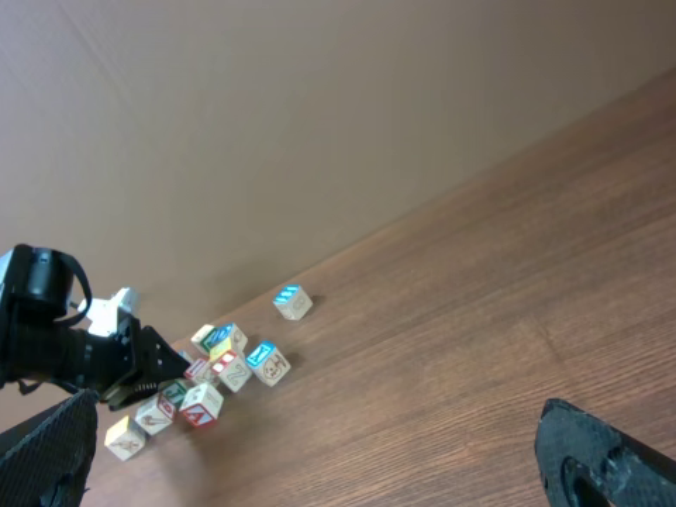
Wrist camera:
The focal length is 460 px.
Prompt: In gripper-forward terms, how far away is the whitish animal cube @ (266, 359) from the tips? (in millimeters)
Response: ~301 mm

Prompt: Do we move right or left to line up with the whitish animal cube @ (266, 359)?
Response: Left

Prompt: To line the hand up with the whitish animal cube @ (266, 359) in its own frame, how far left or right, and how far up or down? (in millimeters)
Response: 52 mm to the left, 217 mm down

